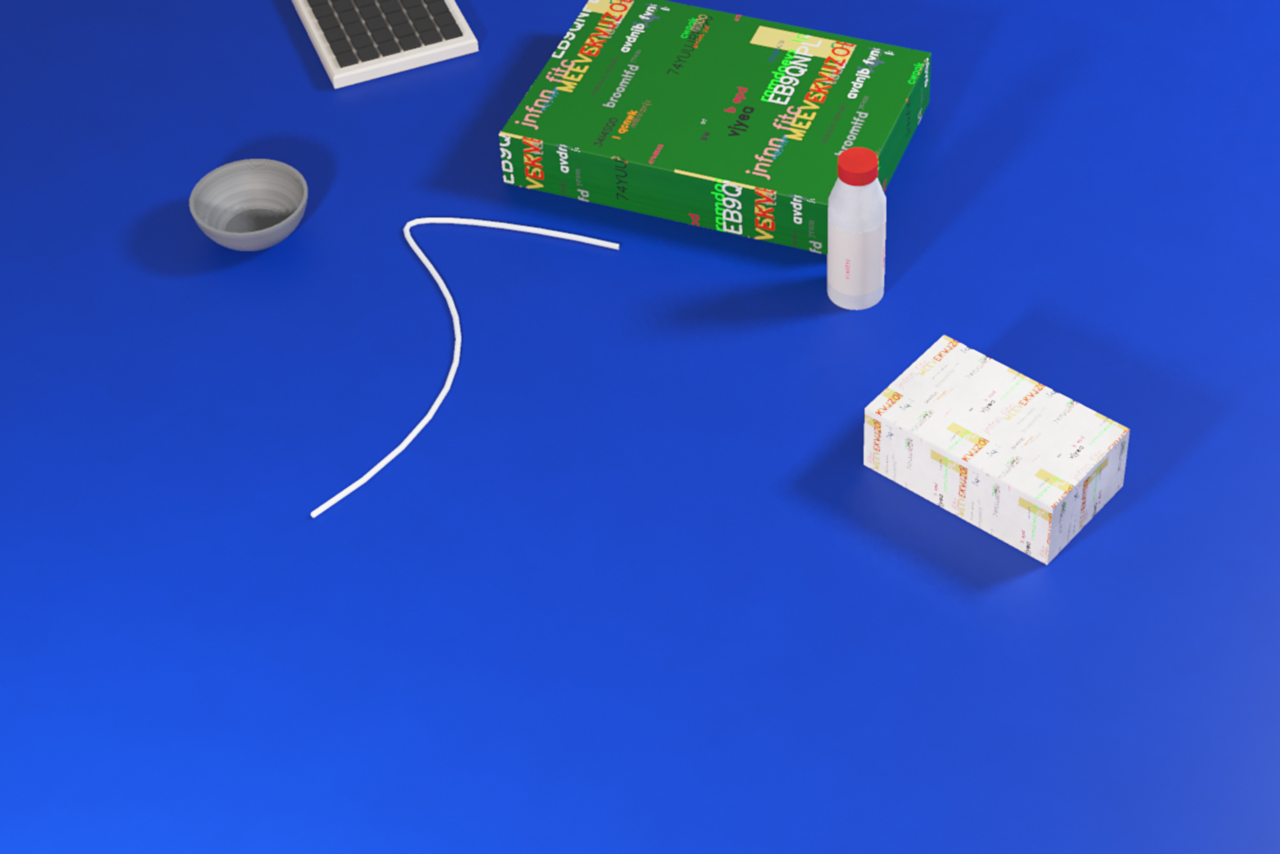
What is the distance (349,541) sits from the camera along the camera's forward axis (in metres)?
1.860

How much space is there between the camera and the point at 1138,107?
216.7 centimetres

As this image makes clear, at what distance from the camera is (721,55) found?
215.7 centimetres

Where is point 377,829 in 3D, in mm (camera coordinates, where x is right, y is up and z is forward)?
(-170, -260, 1680)

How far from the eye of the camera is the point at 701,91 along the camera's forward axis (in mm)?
2124

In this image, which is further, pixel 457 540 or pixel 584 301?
pixel 584 301

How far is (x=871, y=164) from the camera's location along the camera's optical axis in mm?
1926

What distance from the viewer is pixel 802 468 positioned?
189.1cm

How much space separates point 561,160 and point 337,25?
30.2cm

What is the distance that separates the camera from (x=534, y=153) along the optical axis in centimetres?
209.8

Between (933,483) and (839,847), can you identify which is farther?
(933,483)

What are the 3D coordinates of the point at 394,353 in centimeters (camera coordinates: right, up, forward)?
(-18.9, 5.6, 199.7)

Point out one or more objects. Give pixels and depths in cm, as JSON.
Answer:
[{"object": "box", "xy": [712, 117], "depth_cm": 209.9}]

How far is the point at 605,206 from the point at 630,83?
109 millimetres

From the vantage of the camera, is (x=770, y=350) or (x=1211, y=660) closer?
(x=1211, y=660)

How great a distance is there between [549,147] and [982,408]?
451mm

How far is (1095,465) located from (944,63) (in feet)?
1.778

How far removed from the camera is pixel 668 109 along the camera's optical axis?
2109 mm
